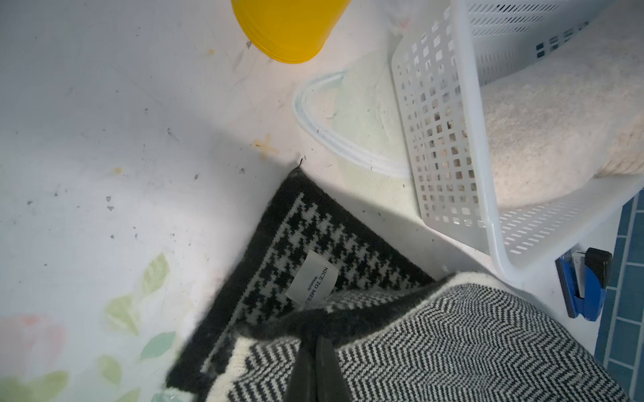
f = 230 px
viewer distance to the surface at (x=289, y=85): 0.215 metres
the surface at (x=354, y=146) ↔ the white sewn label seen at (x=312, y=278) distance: 0.138 metres
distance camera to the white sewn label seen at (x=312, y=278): 0.228 metres
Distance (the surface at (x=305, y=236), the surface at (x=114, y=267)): 0.151 metres
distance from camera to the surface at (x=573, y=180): 0.231 metres
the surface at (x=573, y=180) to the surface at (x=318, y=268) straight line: 0.275 metres
